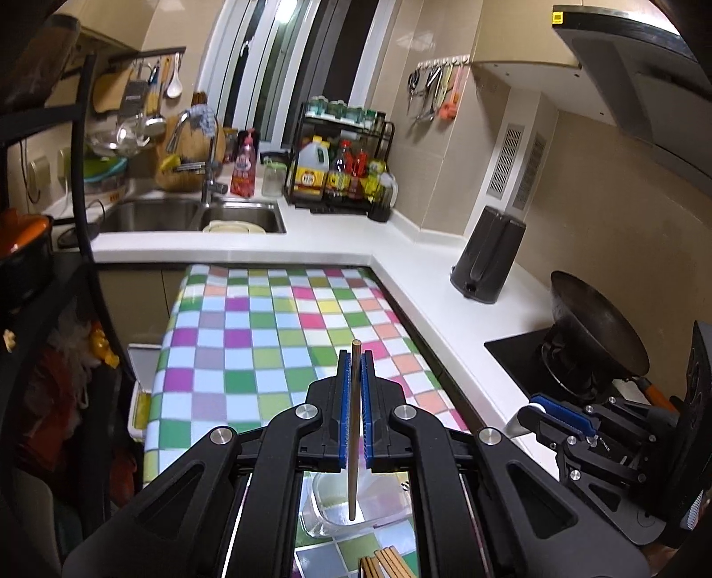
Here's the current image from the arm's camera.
[request] closest to cam between pixel (166, 283) and pixel (316, 111)?
[reply] pixel (166, 283)
[request] Say the depth of pixel (279, 239). (Unit: centimeters)
[reply] 72.6
[request] Is the checkered tablecloth at pixel (249, 337) farther from the camera than pixel (135, 183), or is it the other way around?
[reply] pixel (135, 183)
[request] I want to know how far pixel (287, 182) is from the sink at pixel (240, 218). (Unit: centimeters)
[reply] 25.4
[request] Give a pixel on a white L-shaped counter, and its distance along the optical axis in centimeters.
[reply] (426, 284), 70.3 cm
[request] Tell me the distance from the viewpoint to the condiment rack. (Unit: centimeters)
[reply] 101.4
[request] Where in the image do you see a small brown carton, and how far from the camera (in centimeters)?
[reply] No small brown carton visible.
